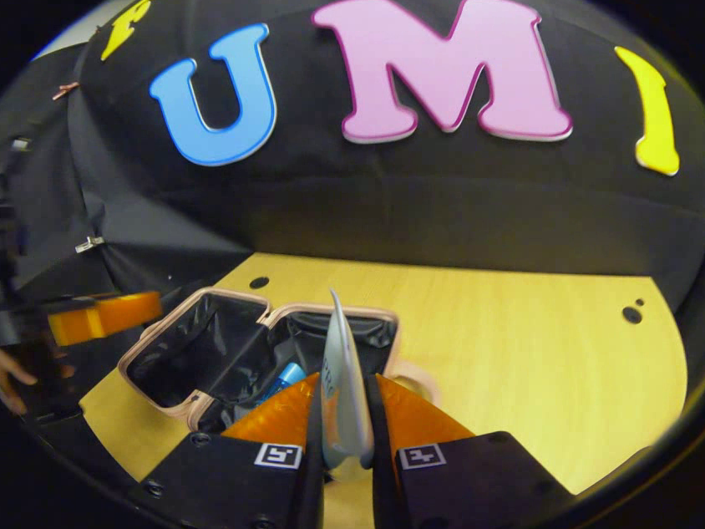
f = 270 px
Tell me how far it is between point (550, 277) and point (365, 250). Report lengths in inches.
16.8
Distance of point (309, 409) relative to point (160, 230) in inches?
31.0
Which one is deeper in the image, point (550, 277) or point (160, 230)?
point (160, 230)
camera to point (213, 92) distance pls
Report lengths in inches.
14.1
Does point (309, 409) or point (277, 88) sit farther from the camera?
point (277, 88)
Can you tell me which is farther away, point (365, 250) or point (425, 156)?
point (365, 250)
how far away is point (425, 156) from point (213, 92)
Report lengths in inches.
16.5
